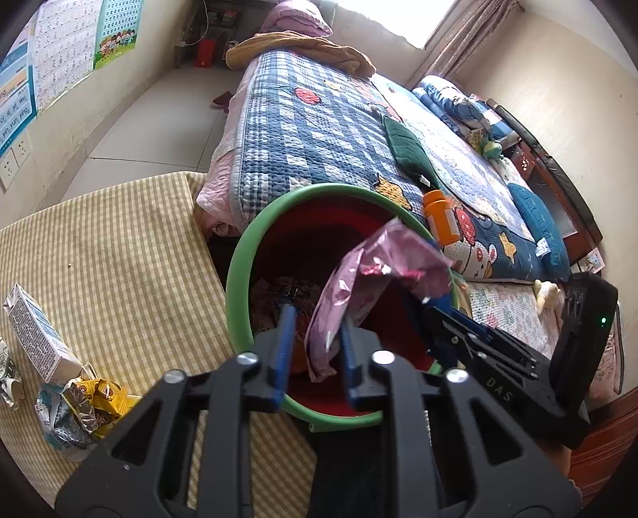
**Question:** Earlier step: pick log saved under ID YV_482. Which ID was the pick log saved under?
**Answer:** The pick log was saved under ID YV_482.

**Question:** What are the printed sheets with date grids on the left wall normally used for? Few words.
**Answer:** keeping track of dates

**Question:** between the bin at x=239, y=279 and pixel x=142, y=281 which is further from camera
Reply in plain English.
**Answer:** Pixel x=142, y=281 is the more distant one.

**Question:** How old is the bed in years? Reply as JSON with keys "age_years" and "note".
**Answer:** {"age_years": null, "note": "can't tell the bed's age from a photo"}

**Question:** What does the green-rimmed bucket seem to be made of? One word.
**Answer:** plastic

